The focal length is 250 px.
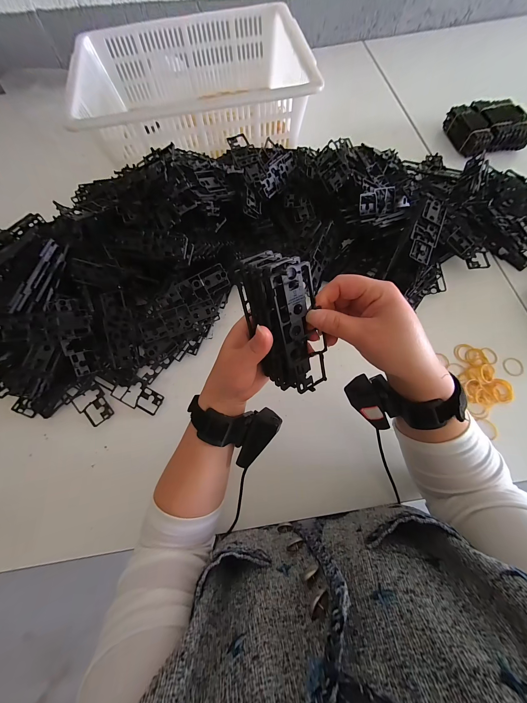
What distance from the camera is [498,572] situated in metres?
0.167

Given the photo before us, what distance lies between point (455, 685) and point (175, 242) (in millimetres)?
485

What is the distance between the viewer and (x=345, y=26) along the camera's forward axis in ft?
2.479

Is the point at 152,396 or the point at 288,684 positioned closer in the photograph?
the point at 288,684

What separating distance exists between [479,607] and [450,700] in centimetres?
6.8

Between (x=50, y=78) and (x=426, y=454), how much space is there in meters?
1.344

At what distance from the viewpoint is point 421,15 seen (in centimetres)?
75.4

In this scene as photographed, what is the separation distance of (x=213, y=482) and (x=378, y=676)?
0.185 metres

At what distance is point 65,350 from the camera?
380 mm

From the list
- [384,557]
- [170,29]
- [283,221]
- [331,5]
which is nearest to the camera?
[384,557]

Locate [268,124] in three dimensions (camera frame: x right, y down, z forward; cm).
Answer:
(1.4, -59.3, 64.2)

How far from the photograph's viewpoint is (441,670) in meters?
0.137

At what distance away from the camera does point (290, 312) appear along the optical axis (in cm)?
20.3

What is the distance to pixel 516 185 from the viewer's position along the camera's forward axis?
0.479m

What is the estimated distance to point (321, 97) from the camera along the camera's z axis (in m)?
0.733

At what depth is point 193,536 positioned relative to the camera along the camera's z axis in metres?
0.270

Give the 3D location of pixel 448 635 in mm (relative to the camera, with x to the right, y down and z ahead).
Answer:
(112, 172, 149)

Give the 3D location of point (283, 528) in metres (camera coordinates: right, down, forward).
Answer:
(0.025, 0.224, 0.310)

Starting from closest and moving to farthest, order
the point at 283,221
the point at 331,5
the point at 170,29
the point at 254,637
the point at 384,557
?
the point at 254,637
the point at 384,557
the point at 283,221
the point at 170,29
the point at 331,5

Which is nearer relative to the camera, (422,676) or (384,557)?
(422,676)

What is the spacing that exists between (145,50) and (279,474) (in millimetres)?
1037

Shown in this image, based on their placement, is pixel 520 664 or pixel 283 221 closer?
pixel 520 664

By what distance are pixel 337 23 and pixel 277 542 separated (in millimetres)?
1317
